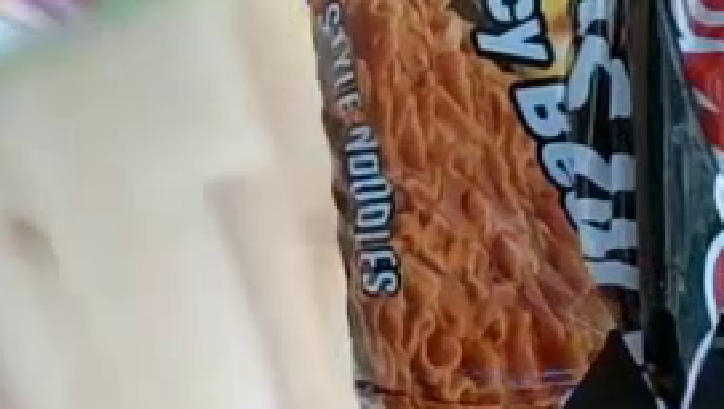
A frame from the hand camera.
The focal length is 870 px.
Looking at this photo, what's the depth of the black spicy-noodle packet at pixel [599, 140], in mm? 107
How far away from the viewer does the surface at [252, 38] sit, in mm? 291
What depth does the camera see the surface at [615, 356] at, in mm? 92
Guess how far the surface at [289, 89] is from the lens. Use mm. 299
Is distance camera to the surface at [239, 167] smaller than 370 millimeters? Yes
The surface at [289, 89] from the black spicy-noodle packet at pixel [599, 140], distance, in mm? 201
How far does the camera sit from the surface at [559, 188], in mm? 111
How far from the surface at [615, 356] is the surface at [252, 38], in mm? 219
